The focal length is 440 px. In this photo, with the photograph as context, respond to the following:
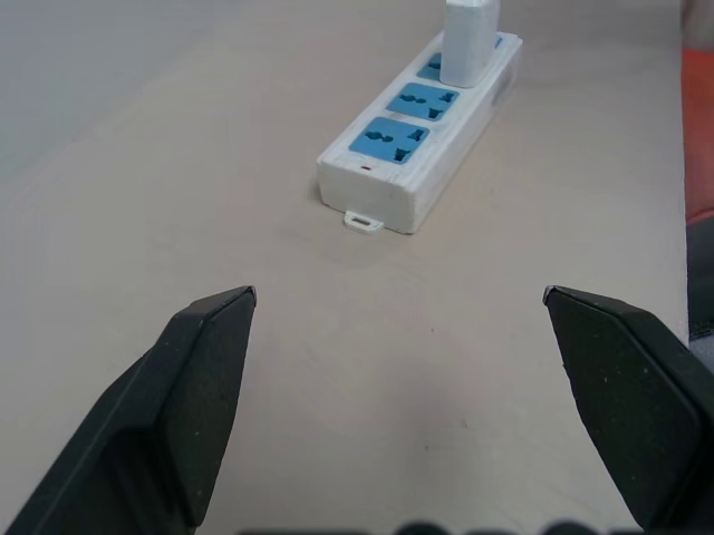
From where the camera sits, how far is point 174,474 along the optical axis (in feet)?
0.208

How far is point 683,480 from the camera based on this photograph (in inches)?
2.41

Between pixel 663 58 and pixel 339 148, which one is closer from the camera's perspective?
pixel 339 148

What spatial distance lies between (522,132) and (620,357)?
22.5 centimetres

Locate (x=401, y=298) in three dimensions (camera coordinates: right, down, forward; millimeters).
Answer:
(20, 13, 197)

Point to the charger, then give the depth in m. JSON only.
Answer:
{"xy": [469, 39], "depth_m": 0.226}

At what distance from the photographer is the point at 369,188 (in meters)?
0.215

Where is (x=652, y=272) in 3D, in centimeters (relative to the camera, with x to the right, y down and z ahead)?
(13.6, 0.2, 20.1)

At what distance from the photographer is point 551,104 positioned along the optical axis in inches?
11.22

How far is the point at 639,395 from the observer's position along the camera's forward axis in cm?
6.9

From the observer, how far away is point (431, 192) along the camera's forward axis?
22.4cm

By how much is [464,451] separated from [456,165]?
155mm

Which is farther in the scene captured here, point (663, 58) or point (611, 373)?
point (663, 58)

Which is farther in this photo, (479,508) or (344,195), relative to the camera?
(344,195)

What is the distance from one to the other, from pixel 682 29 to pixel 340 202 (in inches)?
12.56

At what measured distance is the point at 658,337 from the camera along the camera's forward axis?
0.231 feet

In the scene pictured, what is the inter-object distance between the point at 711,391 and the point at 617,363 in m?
0.015

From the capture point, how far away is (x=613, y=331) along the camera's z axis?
0.076 meters
